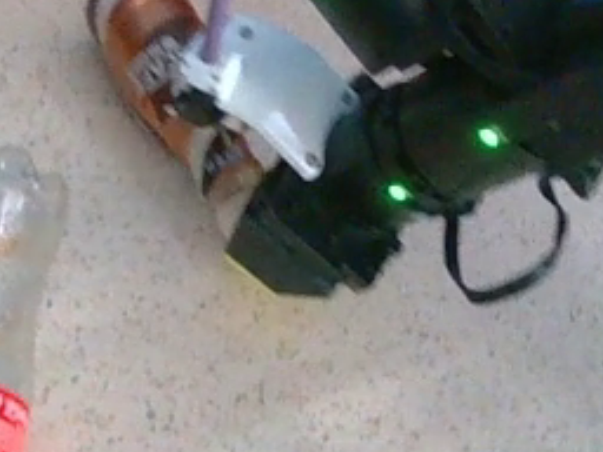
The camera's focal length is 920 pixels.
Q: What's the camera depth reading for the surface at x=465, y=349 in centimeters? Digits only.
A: 51.1
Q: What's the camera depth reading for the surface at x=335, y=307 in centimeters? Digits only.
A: 50.2
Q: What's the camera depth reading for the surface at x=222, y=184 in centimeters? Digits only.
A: 45.7
